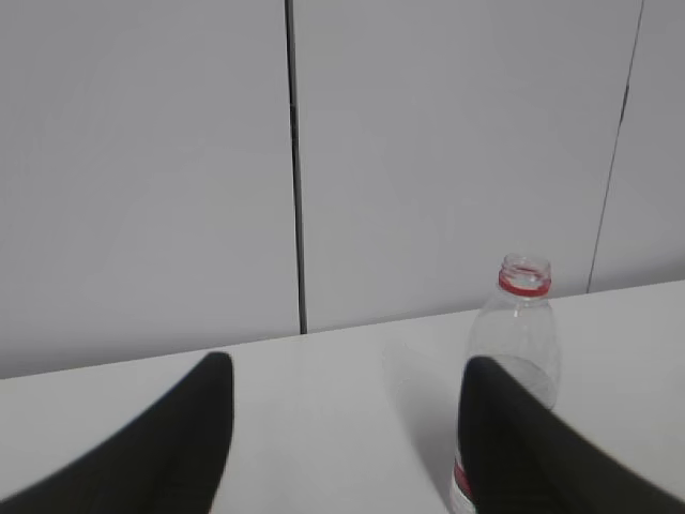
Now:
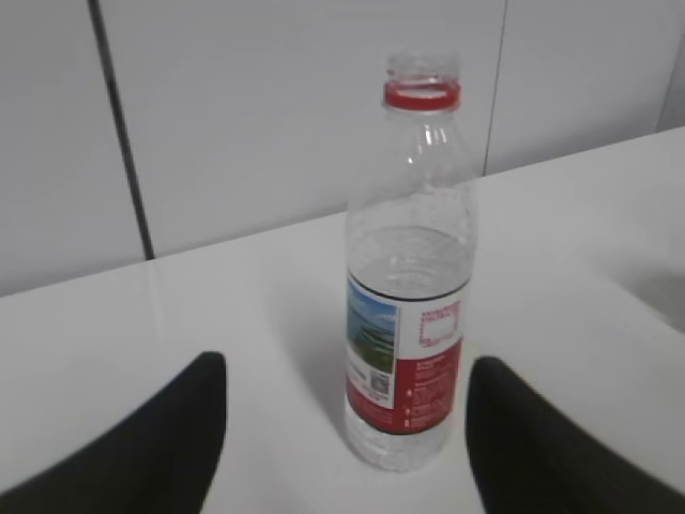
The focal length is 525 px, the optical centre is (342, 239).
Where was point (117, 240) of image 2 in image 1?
[283, 317]
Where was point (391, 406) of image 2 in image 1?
hidden
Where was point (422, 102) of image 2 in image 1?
[524, 291]
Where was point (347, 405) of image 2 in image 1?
[454, 483]
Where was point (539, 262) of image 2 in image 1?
[629, 384]
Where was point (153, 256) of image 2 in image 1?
[306, 331]
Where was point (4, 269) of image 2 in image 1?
[206, 330]
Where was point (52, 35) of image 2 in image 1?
[268, 178]
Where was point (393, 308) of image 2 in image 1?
hidden
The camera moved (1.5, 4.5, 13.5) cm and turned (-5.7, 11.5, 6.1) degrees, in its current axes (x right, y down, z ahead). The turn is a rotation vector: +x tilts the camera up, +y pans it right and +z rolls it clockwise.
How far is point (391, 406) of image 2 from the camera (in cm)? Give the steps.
In image 1: hidden, so can't triangulate
Depth: about 26.3 cm
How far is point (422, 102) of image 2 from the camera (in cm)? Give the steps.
In image 1: (524, 291)
Lens distortion: small
With the camera's turn undone = (524, 291) rotated by (5.7, -11.5, -6.1) degrees = (413, 224)
Parallax in y = 224 - 102 = 122 px
Pixels from centre = 224 - 239 = -15 px
Depth = (focal length * move down - pixels from centre * move ahead) / parallax = (525 * 4.5 - (-15) * 13.5) / 122 = (2362.5 - (-202.5)) / 122 = 2565 / 122 = 21.0 cm
